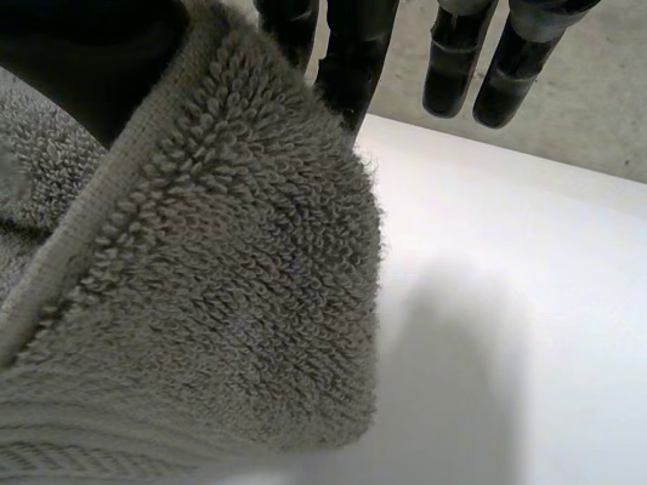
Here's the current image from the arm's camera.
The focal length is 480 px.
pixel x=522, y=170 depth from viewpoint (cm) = 55.6
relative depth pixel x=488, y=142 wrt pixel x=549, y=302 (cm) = 23.3
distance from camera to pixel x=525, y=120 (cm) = 59.6
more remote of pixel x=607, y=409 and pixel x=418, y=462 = pixel x=607, y=409
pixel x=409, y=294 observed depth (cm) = 37.0
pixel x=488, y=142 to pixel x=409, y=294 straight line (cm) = 33.3
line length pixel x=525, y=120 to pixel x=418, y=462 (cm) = 46.5
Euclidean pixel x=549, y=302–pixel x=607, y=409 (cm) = 9.1
